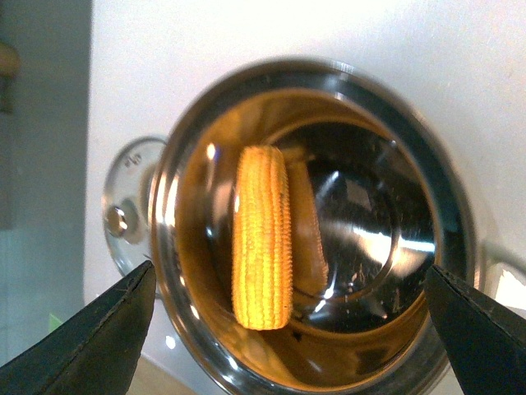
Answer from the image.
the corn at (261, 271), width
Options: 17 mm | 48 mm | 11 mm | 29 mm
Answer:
48 mm
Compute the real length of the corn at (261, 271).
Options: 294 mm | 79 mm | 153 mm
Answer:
153 mm
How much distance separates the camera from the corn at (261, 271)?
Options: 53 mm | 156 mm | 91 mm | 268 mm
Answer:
268 mm
